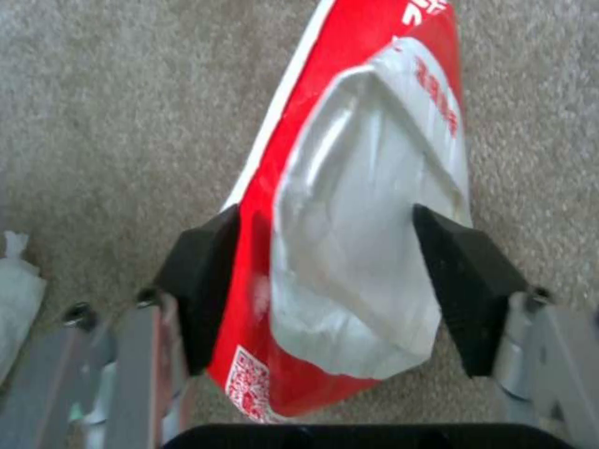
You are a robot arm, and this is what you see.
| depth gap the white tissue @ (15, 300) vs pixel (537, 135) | 0.026 m |
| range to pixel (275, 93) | 0.163 m |
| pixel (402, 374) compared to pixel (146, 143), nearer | pixel (402, 374) |
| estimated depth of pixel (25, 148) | 0.189 m |
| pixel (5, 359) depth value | 0.169 m |
